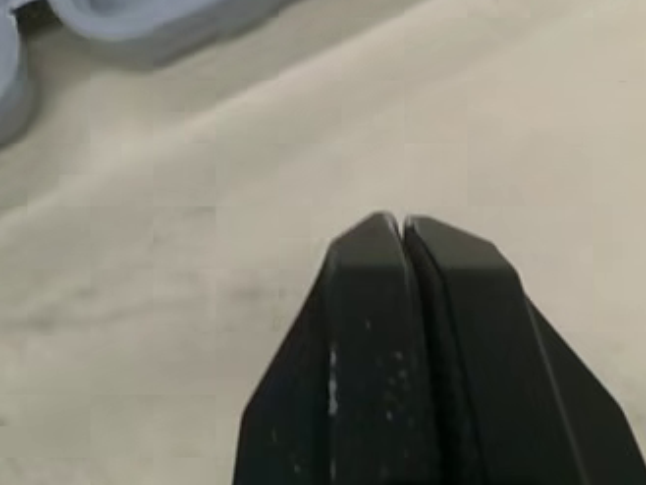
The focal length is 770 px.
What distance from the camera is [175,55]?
0.164m

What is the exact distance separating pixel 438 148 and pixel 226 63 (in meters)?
0.050

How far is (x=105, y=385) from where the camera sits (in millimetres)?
154

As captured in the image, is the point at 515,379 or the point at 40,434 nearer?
the point at 515,379

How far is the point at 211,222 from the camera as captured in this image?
16.0cm

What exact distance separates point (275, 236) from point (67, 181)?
0.046 m

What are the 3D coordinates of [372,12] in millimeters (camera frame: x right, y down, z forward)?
(11, -52, 170)

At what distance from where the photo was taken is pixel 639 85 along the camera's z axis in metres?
0.165

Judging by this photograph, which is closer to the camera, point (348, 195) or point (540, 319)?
point (540, 319)

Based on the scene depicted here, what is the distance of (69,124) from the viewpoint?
16.6 cm

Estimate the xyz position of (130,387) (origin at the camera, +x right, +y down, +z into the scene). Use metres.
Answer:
(-0.038, 0.028, 0.154)

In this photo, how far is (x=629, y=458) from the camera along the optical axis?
0.208 feet

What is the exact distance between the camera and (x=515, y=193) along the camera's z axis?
0.161m

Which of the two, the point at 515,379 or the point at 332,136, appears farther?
the point at 332,136

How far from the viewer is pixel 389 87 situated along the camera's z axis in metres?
0.166

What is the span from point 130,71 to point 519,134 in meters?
0.086

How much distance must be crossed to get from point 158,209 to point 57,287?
1.00 inches

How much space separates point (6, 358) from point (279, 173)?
0.215ft

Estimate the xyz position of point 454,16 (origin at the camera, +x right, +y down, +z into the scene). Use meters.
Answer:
(0.030, -0.051, 0.170)

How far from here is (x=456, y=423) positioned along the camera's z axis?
6.3 cm

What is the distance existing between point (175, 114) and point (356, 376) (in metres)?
0.114
